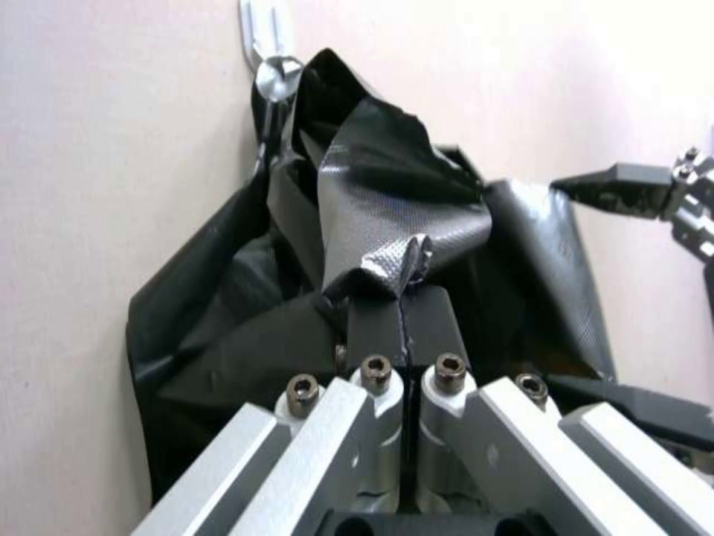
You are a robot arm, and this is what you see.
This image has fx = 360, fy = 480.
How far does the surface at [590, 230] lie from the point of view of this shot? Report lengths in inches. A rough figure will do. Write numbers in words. Twenty-four inches.
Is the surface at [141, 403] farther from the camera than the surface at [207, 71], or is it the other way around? The surface at [207, 71].
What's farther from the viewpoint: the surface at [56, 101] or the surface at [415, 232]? The surface at [56, 101].
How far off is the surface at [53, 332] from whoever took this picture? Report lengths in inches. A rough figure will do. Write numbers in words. Nine inches.
